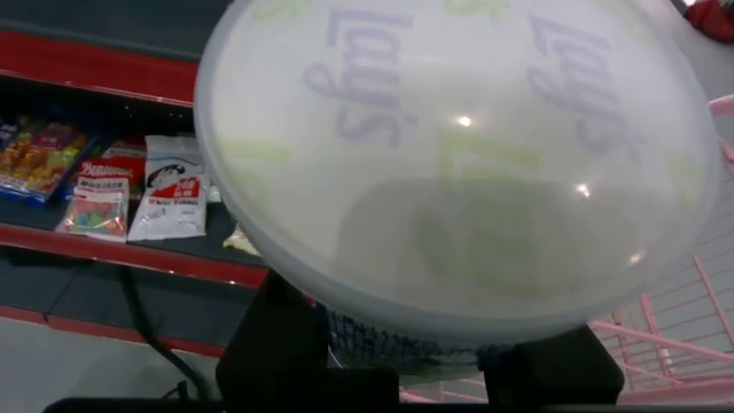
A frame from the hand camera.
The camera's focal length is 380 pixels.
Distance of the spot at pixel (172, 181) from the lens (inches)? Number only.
27.9

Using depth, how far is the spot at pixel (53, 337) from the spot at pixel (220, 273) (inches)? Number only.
27.1

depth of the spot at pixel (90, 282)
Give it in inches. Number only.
40.5

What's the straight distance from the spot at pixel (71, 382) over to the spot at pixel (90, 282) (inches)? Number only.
9.7

